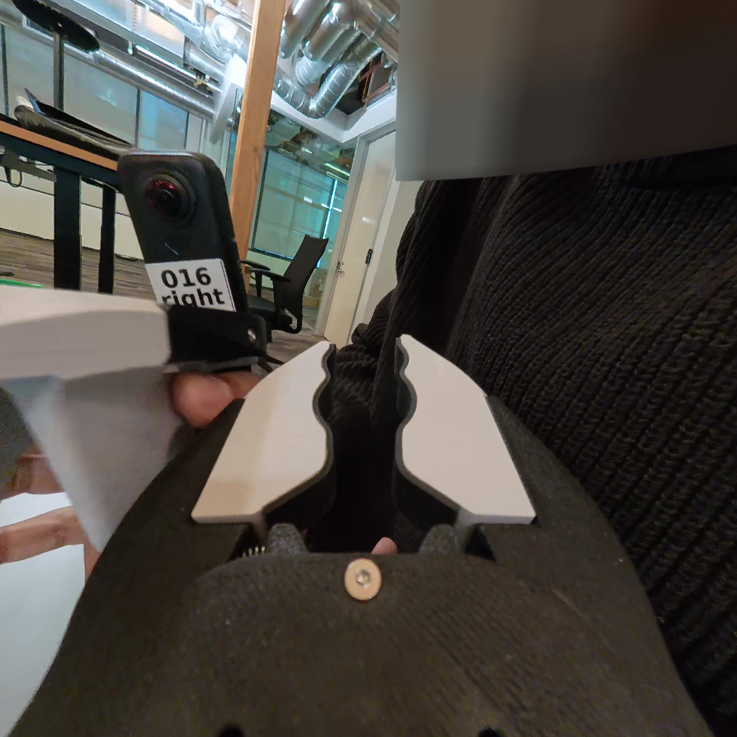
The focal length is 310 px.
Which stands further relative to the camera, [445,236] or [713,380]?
[445,236]

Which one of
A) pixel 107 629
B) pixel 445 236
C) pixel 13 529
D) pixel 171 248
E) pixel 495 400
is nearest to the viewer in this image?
pixel 107 629

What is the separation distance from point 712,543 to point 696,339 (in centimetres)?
6.8

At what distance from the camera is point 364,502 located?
9.59 inches

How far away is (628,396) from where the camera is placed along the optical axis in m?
0.12

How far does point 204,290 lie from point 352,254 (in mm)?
3835

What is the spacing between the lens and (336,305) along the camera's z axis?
4004 millimetres

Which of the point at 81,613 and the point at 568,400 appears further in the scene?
the point at 568,400

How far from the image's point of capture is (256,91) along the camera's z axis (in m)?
2.26

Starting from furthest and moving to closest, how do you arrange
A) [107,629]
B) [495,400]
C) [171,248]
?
[171,248], [495,400], [107,629]

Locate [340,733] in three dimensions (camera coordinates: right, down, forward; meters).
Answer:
(-0.003, 0.043, 0.036)

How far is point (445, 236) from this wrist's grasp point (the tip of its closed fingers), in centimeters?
16.6

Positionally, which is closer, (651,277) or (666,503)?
(666,503)

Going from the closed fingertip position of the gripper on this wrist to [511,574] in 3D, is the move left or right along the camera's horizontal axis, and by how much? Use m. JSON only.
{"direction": "right", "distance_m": 0.024}

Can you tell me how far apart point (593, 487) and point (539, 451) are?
0.08 meters

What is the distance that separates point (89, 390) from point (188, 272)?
0.397ft

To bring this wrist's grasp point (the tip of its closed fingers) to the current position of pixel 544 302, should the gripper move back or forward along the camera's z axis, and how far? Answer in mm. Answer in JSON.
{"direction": "forward", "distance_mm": 26}

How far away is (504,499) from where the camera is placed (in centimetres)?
6.5

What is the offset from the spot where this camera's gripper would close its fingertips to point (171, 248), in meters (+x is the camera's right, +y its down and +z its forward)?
(-0.099, -0.051, 0.013)

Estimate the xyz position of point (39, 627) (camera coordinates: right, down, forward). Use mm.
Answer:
(-177, 139, 166)

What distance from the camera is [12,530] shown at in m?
0.12

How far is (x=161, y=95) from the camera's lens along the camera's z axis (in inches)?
181.26

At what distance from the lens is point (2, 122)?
106.3 centimetres

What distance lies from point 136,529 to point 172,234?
5.75 inches

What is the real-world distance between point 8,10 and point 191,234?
690.3 centimetres

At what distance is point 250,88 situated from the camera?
7.361 ft

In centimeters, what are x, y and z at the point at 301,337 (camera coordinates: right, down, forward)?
(-84.5, -38.3, 387.9)
